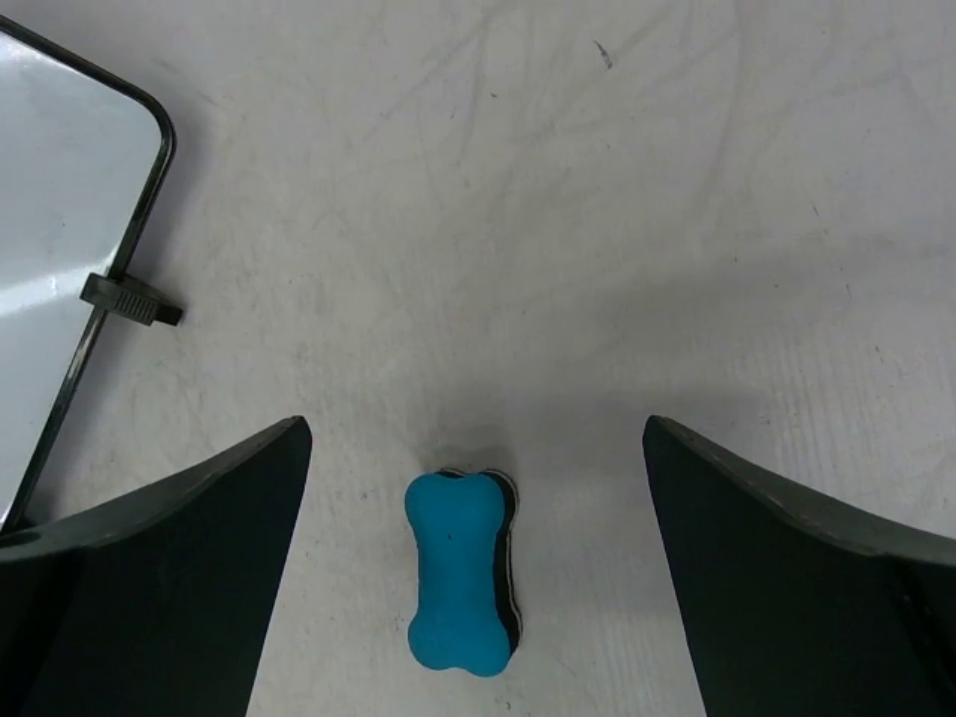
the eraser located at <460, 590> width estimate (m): 0.034
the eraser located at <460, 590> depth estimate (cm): 20.7
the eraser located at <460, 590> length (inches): 2.7
